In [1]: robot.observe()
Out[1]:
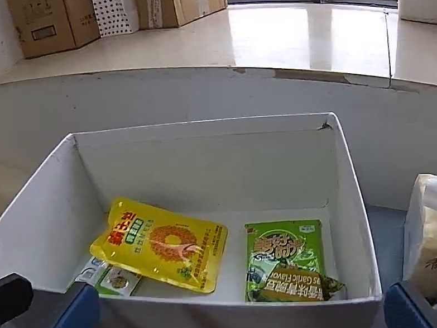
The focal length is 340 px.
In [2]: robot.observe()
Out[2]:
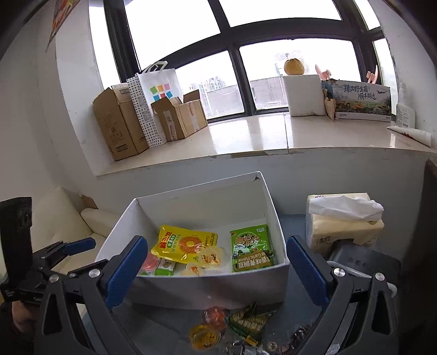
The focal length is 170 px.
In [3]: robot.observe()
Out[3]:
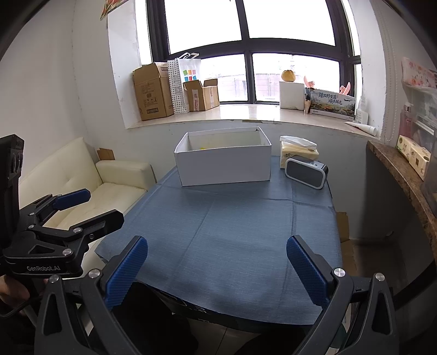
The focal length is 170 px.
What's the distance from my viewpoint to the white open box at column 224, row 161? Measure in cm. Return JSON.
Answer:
{"answer_cm": 48.2}
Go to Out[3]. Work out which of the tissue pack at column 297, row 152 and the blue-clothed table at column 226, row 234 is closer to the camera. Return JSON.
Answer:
{"answer": "blue-clothed table"}
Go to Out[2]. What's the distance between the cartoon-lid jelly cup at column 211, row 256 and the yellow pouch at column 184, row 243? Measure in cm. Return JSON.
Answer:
{"answer_cm": 6.4}
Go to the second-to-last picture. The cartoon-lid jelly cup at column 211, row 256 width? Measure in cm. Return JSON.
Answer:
{"answer_cm": 4.8}
